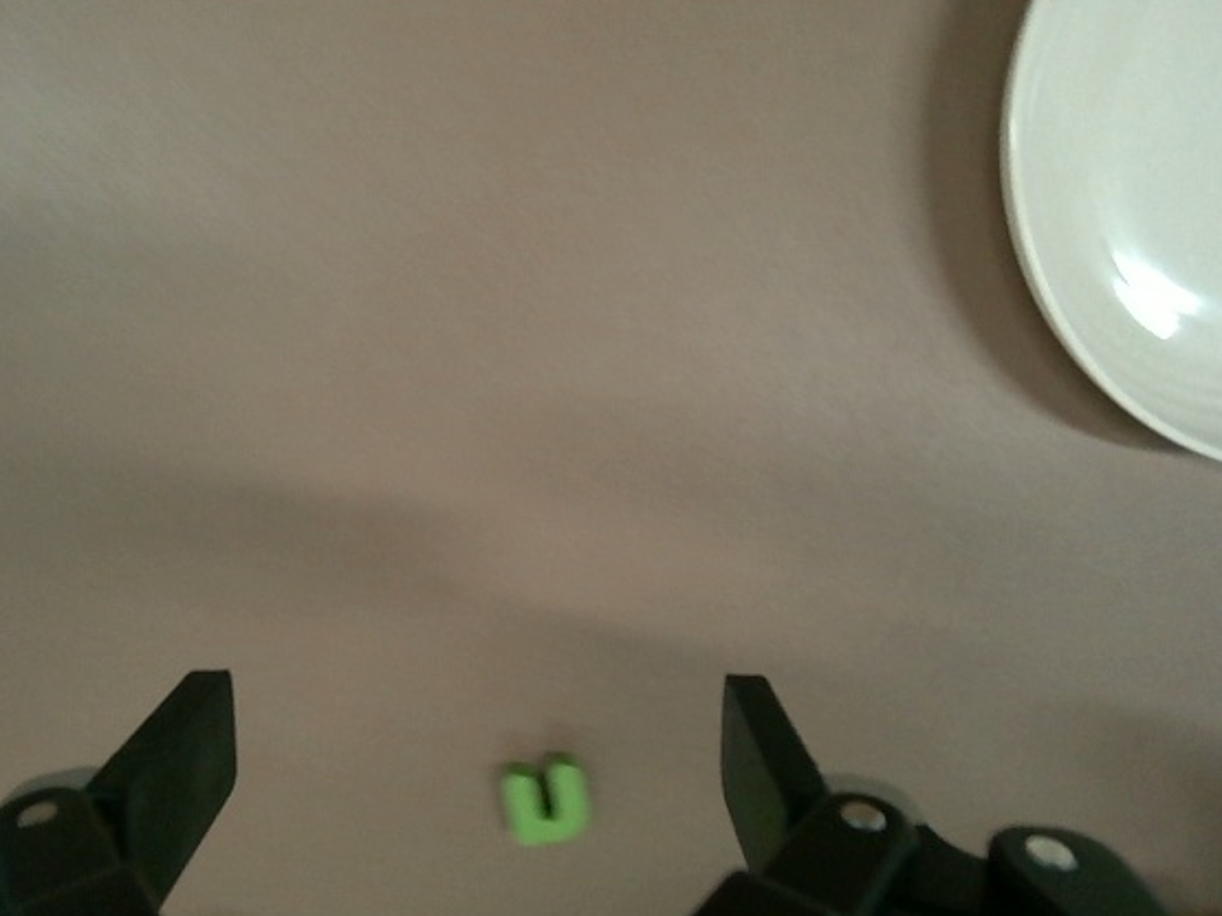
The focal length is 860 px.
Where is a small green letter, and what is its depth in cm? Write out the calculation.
Pixel: (547, 795)
Edges: (502, 810), (586, 791)
Size in the image = sqrt((586 - 502)**2 + (810 - 791)**2) = 86 px
Actual size ~ 2.6 cm
Depth = focal length * actual size / size in the image = 860 * 2.6 / 86 = 26.0 cm
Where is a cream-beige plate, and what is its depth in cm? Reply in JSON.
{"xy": [1141, 150], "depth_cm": 24.4}
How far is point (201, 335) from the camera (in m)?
0.246
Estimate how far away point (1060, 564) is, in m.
0.270
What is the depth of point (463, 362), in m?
0.251
